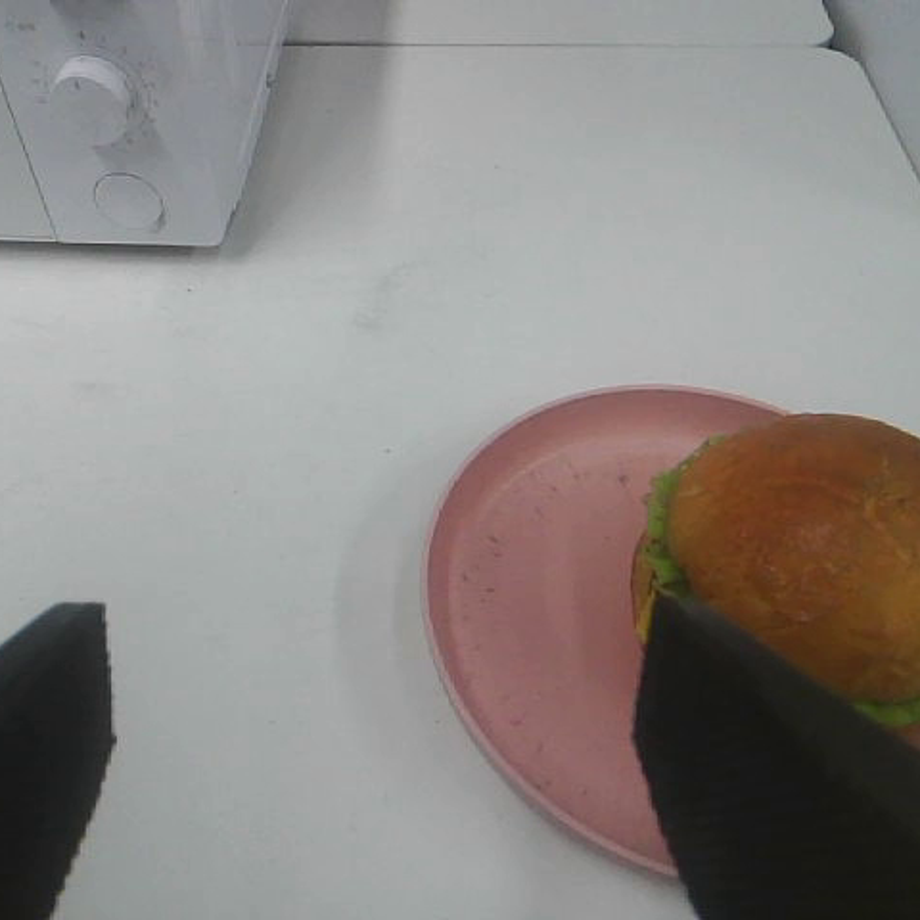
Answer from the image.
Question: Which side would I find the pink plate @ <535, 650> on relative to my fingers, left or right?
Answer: right

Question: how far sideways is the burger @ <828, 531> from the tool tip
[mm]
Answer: 143 mm to the right

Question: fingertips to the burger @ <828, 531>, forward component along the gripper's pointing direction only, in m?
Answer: about 0.159 m

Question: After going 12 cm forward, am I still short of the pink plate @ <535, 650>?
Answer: yes

